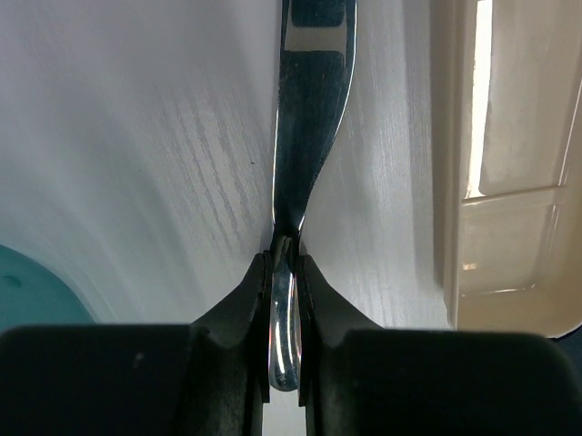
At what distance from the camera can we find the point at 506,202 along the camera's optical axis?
128mm

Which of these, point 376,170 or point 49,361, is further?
point 376,170

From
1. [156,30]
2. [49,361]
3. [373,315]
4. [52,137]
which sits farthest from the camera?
[373,315]

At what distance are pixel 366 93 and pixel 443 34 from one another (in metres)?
0.026

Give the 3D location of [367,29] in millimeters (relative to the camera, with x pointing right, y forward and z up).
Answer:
(22, 101, 54)

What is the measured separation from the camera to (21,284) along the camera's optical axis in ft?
0.500

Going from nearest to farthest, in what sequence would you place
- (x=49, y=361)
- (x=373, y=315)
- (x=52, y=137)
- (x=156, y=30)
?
(x=49, y=361) → (x=156, y=30) → (x=52, y=137) → (x=373, y=315)

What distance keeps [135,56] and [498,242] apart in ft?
0.475

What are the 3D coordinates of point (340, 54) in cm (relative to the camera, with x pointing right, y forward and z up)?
(1.4, 10.3, 4.8)

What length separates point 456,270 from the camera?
0.146 metres

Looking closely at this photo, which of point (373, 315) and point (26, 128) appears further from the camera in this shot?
point (373, 315)

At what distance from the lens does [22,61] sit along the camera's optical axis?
0.111 m

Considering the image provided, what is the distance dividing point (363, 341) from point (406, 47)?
9.5cm

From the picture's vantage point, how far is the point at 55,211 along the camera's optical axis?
0.142 metres

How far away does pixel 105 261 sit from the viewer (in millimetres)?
156

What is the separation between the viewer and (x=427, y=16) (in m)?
0.098

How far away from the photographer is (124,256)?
153mm

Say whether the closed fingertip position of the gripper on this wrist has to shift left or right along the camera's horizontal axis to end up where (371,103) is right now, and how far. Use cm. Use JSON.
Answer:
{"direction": "right", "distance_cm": 2.8}

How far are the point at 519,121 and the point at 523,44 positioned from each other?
23 mm

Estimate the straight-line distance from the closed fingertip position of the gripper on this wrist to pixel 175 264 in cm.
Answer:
4.7

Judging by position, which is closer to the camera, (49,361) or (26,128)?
(49,361)

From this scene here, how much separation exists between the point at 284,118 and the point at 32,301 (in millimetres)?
135

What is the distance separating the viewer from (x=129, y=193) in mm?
136

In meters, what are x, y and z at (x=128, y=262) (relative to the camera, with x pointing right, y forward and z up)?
(-0.071, 0.156, -0.019)

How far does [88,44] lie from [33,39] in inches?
0.67

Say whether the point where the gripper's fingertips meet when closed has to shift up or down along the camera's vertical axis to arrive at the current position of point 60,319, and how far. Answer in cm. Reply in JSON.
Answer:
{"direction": "down", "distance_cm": 2.7}

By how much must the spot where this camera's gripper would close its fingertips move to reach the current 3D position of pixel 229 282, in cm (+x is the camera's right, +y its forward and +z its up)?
(-2.4, 0.9, -1.0)
